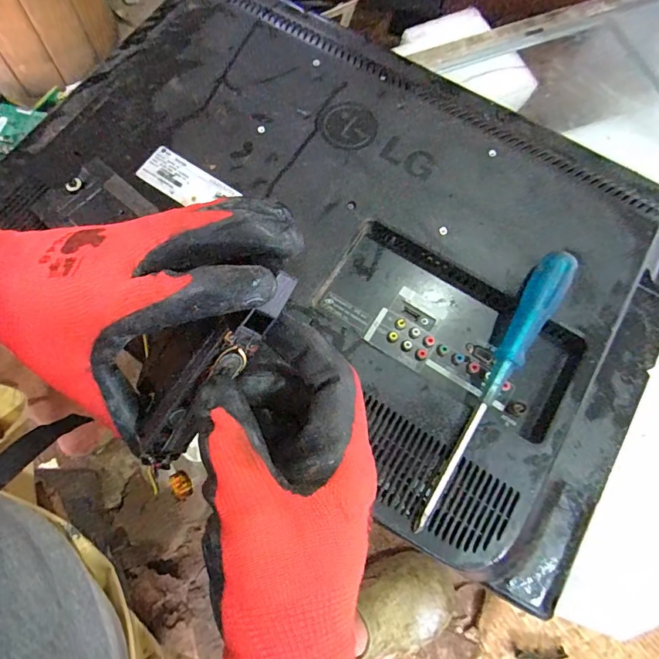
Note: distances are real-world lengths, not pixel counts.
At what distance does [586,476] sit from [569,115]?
0.45m

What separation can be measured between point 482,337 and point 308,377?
0.773ft

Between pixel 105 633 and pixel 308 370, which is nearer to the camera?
pixel 308 370

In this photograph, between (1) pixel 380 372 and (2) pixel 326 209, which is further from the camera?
(2) pixel 326 209

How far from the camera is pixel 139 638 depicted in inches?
14.72

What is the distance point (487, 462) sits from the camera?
1.146 ft

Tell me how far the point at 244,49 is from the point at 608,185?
38.4 centimetres

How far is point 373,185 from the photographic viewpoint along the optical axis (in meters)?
0.41

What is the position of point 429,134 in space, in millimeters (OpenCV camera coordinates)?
(94, -192, 434)

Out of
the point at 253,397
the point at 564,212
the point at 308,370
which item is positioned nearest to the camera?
the point at 308,370

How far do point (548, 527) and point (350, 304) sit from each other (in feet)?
0.76

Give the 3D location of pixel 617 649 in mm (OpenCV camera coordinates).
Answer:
(382, 430, 650)

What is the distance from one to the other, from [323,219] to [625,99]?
1.571ft

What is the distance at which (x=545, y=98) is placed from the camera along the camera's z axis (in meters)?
0.58

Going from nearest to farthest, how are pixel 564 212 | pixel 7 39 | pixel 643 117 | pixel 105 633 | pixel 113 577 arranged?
pixel 105 633 → pixel 113 577 → pixel 564 212 → pixel 643 117 → pixel 7 39

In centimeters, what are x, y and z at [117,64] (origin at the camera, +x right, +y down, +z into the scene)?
(-23.3, -29.0, 44.3)

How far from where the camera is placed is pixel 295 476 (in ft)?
0.62

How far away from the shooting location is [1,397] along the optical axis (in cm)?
42.1

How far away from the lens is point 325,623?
0.17 metres

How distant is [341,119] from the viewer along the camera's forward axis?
429mm

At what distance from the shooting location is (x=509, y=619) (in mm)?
645

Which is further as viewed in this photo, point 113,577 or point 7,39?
point 7,39

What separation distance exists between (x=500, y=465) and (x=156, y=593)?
52.8cm
